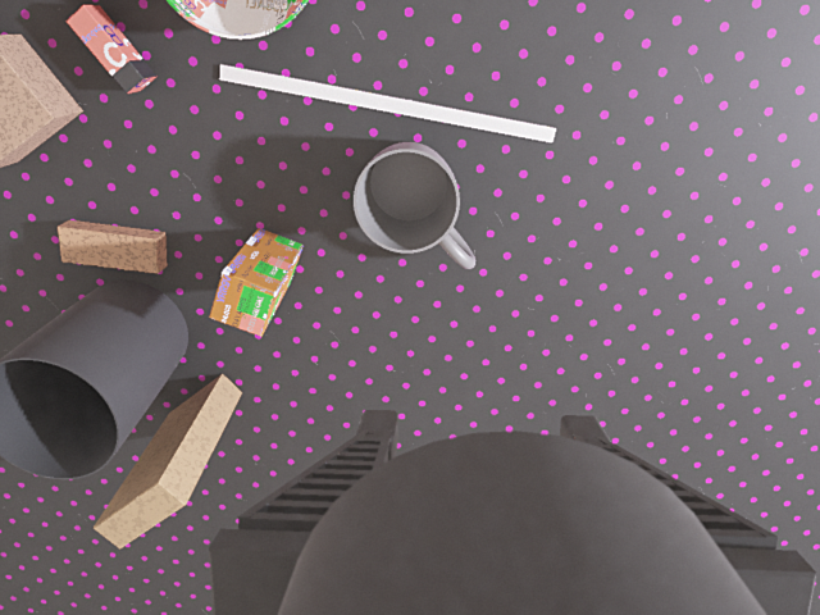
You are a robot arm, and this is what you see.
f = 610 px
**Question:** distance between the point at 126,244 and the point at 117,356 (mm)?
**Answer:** 102 millimetres

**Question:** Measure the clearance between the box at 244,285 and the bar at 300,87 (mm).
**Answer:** 109 millimetres

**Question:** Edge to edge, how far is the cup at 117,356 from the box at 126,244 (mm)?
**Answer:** 17 millimetres

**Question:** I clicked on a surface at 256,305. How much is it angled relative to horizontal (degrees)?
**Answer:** 0 deg

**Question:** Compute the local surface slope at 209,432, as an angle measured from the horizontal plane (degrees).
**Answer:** 90 deg

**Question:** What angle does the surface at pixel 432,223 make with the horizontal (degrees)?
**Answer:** 83 deg

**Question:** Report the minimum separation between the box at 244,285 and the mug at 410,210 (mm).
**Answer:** 65 millimetres

